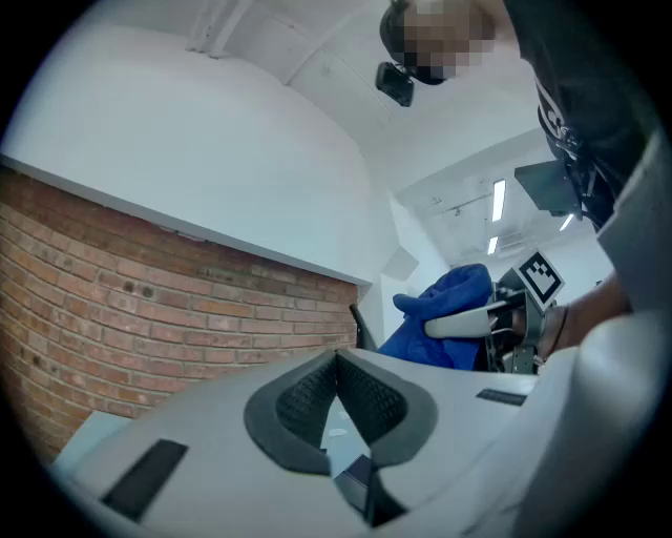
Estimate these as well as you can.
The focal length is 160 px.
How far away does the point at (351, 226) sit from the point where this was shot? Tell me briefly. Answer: Measured from the camera, the point at (351, 226) is 115.3 cm away.
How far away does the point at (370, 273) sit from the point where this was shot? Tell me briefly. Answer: Measured from the camera, the point at (370, 273) is 113.6 cm away.
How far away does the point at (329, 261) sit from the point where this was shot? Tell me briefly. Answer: Measured from the camera, the point at (329, 261) is 85.2 cm away.
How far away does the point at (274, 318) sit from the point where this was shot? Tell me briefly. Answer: Measured from the camera, the point at (274, 318) is 67.3 cm away.
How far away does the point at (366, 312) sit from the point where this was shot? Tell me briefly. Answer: Measured from the camera, the point at (366, 312) is 111.9 cm away.
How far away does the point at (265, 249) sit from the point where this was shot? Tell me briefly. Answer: Measured from the camera, the point at (265, 249) is 56.2 cm away.
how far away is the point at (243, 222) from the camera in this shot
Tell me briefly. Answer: The distance between the lens and the point at (243, 222) is 49.1 cm.
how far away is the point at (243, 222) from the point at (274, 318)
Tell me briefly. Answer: The 3D distance between the point at (274, 318) and the point at (243, 222) comes to 43.2 cm.
